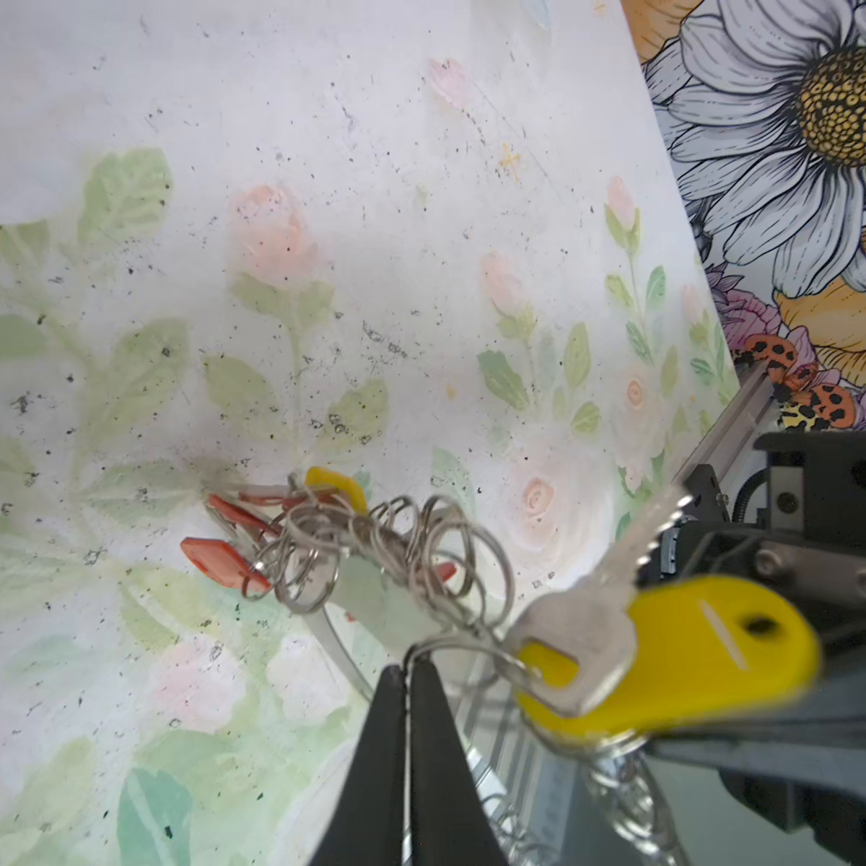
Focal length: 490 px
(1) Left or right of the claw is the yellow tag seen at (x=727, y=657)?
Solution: right
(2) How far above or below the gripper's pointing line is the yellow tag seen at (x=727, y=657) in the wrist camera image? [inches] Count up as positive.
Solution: 0.7
